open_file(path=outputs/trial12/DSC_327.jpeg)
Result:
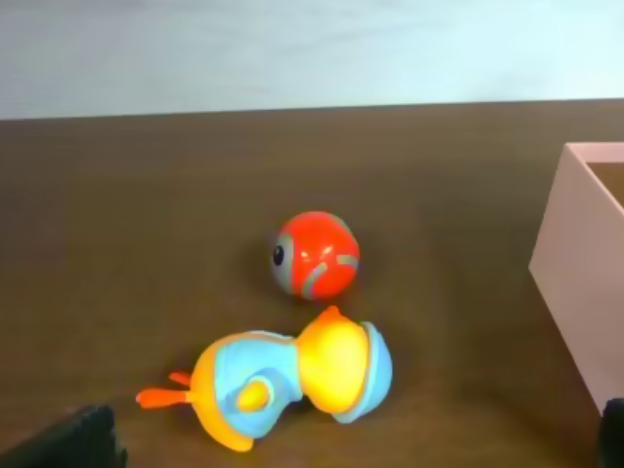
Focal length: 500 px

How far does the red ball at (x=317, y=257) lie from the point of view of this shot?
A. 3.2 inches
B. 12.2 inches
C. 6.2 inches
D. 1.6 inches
B
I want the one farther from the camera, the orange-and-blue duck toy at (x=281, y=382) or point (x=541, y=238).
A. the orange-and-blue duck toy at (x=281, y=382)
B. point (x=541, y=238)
B
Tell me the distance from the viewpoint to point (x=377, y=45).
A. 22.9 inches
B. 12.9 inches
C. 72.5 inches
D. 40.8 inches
A
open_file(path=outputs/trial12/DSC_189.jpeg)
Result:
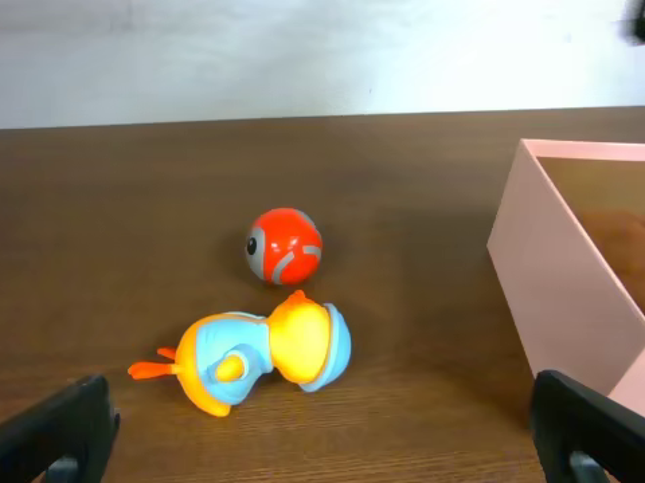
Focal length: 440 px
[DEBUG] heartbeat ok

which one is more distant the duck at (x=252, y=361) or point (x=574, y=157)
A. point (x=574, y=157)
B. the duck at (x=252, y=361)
A
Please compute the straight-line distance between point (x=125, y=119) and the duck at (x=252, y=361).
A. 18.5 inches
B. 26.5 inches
A
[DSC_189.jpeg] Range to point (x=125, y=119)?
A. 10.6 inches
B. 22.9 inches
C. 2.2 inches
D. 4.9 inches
B
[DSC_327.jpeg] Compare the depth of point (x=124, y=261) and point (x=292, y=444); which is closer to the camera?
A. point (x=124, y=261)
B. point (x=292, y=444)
B
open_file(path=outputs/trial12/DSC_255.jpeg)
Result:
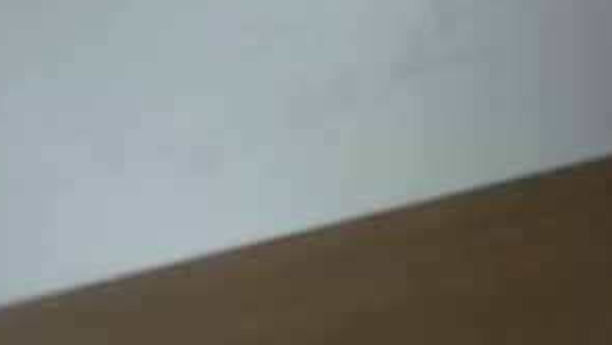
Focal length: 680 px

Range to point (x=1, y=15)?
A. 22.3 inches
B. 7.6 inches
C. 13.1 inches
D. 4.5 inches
A
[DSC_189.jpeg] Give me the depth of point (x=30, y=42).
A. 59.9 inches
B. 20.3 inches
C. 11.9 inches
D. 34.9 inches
B
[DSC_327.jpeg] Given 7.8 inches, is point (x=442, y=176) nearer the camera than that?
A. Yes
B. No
B
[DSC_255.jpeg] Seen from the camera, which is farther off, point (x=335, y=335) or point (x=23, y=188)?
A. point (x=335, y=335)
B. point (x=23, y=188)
B
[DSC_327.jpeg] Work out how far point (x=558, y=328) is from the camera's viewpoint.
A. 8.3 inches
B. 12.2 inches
B
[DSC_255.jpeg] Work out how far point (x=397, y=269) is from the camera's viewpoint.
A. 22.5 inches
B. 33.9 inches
A
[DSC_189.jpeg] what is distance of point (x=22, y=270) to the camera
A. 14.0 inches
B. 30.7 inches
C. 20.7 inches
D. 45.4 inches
A
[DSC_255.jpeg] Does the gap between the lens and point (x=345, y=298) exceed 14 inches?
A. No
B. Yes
B
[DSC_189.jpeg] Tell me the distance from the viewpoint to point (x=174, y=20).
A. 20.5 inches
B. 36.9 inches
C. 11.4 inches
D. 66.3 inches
A
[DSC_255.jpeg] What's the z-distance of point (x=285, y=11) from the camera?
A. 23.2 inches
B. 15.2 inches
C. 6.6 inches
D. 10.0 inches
A
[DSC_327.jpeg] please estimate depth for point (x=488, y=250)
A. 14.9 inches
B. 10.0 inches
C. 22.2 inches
A
